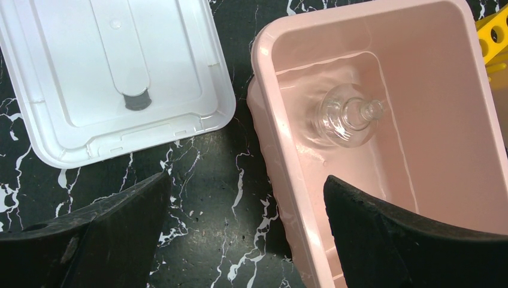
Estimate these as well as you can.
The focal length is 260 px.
### Reply with right or left: which side of the pink tub seen at column 396, row 46 is the white lid seen at column 97, row 52 on in the image?
left

### Does pushing the gripper 0.3 m ahead make its fingertips overshoot the white lid seen at column 97, row 52? (Y/N)
Y

